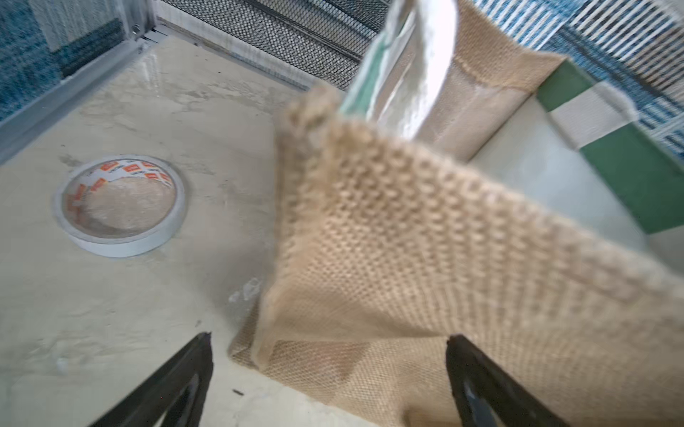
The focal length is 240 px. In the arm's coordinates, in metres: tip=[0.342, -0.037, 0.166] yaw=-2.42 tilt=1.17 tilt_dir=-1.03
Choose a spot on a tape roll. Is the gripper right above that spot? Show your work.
Tape roll: pixel (120, 206)
Going straight down, the gripper lands at: (267, 375)
Offset right in the image ≈ -0.157 m
Offset up in the image ≈ 0.122 m
Image right, in the arm's axes = (cos(yaw), sin(yaw)) = (cos(-2.42), sin(-2.42)) = (-0.751, -0.661)
Image up, in the arm's axes = (-sin(yaw), cos(yaw)) = (0.661, -0.751)
Move = offset right · image right + offset up · image up = -0.157 · (-0.751, -0.661) + 0.122 · (0.661, -0.751) = (0.199, 0.012) m
New position = tip + move = (0.342, -0.037) + (0.199, 0.012) = (0.541, -0.025) m
Length of the move = √(0.199² + 0.012²) = 0.199 m
Lined up (within 0.02 m)? 0.199 ≥ 0.02, so no
